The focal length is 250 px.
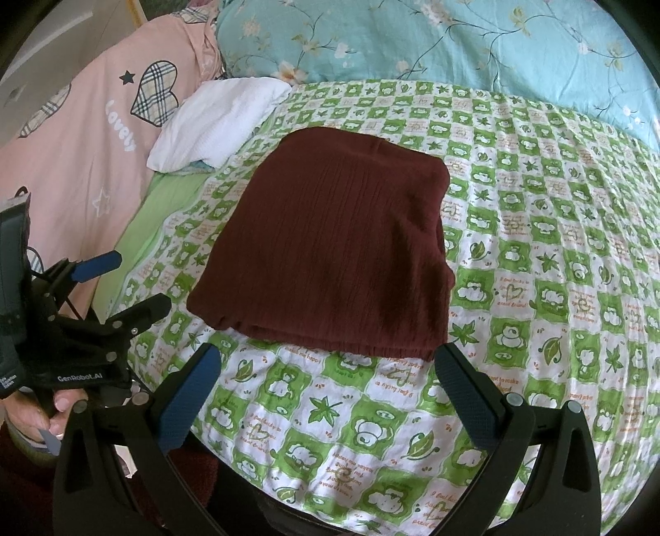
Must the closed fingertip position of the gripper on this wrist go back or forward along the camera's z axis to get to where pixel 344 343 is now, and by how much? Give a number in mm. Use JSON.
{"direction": "forward", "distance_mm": 69}

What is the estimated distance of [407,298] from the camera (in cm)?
16.5

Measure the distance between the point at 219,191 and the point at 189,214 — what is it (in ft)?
0.225

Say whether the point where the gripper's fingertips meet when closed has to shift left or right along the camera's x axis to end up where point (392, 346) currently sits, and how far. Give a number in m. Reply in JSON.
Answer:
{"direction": "right", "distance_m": 0.043}

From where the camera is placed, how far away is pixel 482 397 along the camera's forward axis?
6.3 centimetres

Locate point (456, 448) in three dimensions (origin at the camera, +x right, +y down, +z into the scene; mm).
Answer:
(94, 129, 135)

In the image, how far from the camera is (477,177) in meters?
0.295

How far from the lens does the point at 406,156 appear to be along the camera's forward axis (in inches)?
10.32

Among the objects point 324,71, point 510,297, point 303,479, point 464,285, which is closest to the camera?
point 303,479

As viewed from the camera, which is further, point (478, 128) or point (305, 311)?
point (478, 128)

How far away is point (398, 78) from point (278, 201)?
484mm

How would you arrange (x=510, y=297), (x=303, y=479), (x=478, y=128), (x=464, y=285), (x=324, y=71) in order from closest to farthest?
(x=303, y=479) → (x=510, y=297) → (x=464, y=285) → (x=478, y=128) → (x=324, y=71)

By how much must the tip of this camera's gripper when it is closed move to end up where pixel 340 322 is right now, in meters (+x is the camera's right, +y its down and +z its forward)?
(0.008, -0.001, 0.049)

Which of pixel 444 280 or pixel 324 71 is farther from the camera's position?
pixel 324 71

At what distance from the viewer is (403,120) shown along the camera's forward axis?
0.389 m

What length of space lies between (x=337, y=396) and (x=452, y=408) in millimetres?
91

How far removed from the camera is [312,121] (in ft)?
1.540

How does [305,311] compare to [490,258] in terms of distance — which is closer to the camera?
[305,311]

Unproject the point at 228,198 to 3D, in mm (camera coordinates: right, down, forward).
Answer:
(-166, -125, 394)

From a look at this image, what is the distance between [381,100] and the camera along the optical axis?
0.443m

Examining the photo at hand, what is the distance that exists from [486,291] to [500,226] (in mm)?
94

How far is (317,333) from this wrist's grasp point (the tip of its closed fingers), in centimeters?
5.7

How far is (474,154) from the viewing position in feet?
1.043

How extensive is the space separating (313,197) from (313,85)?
1.683ft

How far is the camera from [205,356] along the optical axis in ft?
0.293

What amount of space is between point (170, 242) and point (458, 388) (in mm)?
438

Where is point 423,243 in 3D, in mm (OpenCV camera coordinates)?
(74, -23, 187)
